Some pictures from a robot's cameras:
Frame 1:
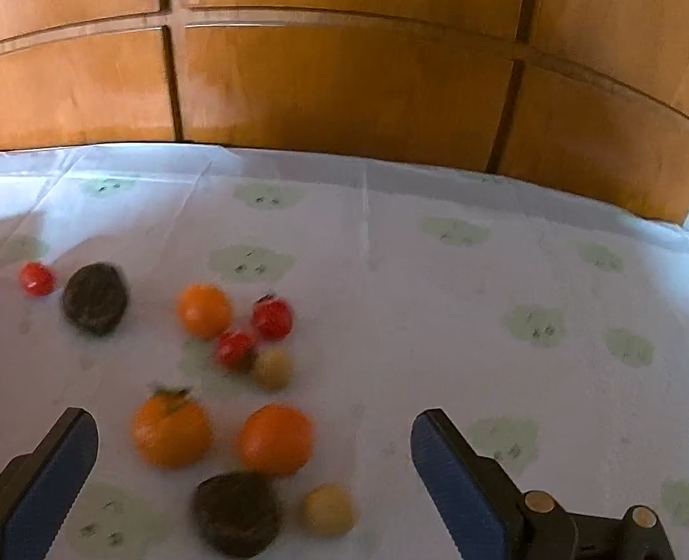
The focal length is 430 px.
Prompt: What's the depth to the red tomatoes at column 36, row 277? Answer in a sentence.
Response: Along the camera's viewing axis, the red tomatoes at column 36, row 277 are 0.256m out.

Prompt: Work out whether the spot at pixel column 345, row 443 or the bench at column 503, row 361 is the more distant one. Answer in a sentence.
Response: Between the bench at column 503, row 361 and the spot at pixel column 345, row 443, the one that lies farther from the camera is the bench at column 503, row 361.

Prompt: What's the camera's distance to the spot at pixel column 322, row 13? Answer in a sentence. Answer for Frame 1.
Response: The spot at pixel column 322, row 13 sits 0.385m from the camera.

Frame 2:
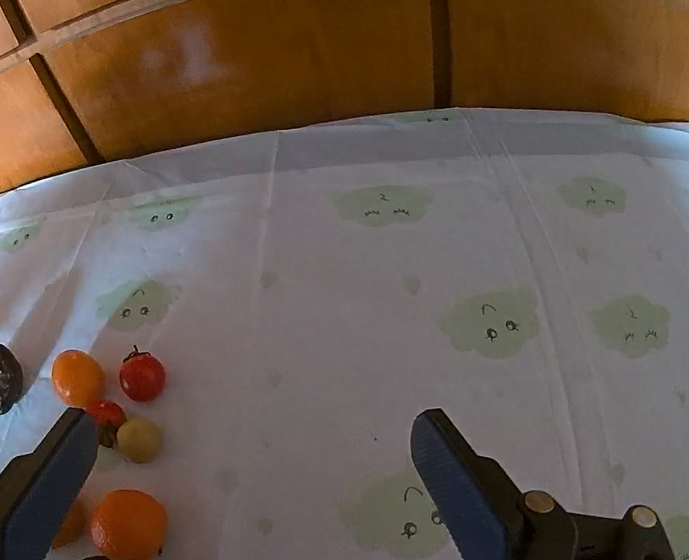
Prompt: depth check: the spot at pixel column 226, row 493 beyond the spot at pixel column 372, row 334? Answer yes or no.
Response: no

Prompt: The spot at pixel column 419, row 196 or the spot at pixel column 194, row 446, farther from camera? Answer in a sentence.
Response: Of the spot at pixel column 419, row 196 and the spot at pixel column 194, row 446, the one farther from the camera is the spot at pixel column 419, row 196.

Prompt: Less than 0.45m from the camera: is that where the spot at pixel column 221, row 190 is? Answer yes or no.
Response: yes

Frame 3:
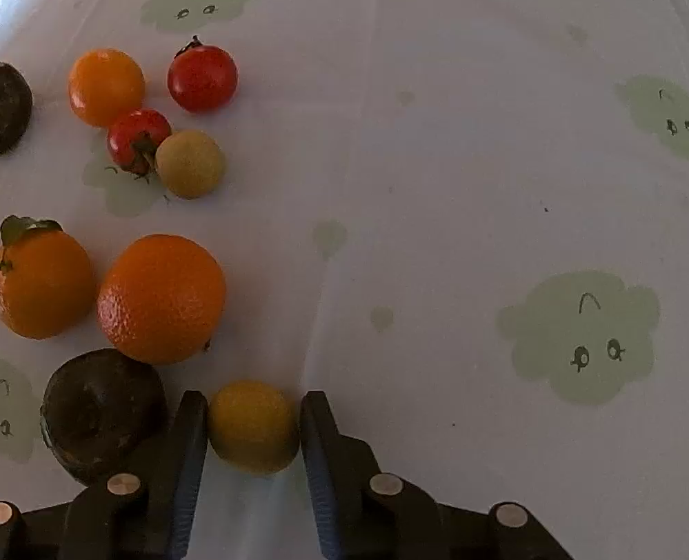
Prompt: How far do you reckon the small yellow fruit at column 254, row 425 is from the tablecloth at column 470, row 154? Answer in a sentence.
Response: From the small yellow fruit at column 254, row 425 to the tablecloth at column 470, row 154 it is 0.116m.

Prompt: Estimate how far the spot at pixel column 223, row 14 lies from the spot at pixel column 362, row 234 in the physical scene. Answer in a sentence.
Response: Measured point to point, the spot at pixel column 362, row 234 and the spot at pixel column 223, row 14 are 0.133m apart.

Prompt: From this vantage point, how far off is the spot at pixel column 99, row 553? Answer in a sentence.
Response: The distance from the camera to the spot at pixel column 99, row 553 is 0.050m.

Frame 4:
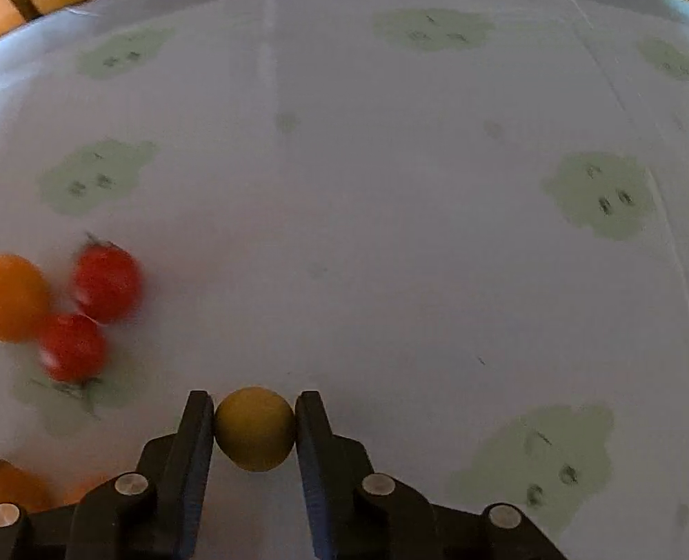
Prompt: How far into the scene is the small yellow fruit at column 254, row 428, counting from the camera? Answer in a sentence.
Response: The small yellow fruit at column 254, row 428 has a depth from the camera of 0.105m.

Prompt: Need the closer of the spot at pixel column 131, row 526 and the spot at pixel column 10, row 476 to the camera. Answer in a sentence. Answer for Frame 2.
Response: Between the spot at pixel column 131, row 526 and the spot at pixel column 10, row 476, the lens is nearest to the spot at pixel column 10, row 476.

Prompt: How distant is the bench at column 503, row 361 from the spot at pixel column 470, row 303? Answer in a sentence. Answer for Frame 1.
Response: The real-world distance between the spot at pixel column 470, row 303 and the bench at column 503, row 361 is approximately 0.057m.

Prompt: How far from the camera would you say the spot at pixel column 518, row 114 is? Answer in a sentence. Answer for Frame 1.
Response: The distance between the lens and the spot at pixel column 518, row 114 is 0.455m.

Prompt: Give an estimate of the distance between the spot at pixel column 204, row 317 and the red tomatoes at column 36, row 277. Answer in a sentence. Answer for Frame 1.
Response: In the real scene, the spot at pixel column 204, row 317 and the red tomatoes at column 36, row 277 are separated by 0.142m, point to point.

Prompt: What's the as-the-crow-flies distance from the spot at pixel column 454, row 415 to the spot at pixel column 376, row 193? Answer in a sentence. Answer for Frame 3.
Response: The spot at pixel column 454, row 415 and the spot at pixel column 376, row 193 sit about 0.077m from each other.

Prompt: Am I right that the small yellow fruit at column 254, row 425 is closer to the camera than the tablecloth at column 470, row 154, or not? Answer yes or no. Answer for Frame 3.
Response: yes

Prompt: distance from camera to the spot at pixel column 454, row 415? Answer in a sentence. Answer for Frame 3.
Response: The spot at pixel column 454, row 415 lies at roughly 0.125m from the camera.

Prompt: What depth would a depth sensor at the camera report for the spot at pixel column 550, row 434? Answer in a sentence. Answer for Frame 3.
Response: The camera depth at the spot at pixel column 550, row 434 is 0.121m.

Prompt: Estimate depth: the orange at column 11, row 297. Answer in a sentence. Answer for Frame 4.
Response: In camera coordinates, the orange at column 11, row 297 has a depth of 0.125m.

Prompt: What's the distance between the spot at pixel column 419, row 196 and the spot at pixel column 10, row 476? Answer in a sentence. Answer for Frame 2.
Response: The actual distance between the spot at pixel column 419, row 196 and the spot at pixel column 10, row 476 is close to 0.307m.

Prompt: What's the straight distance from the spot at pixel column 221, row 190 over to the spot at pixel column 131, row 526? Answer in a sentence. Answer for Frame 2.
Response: The spot at pixel column 221, row 190 and the spot at pixel column 131, row 526 sit about 0.271m from each other.

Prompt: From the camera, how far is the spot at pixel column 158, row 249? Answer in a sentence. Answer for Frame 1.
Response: In camera coordinates, the spot at pixel column 158, row 249 has a depth of 0.326m.

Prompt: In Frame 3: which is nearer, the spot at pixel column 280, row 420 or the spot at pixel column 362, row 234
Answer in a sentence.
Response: Of the spot at pixel column 280, row 420 and the spot at pixel column 362, row 234, the shallower in depth is the spot at pixel column 280, row 420.

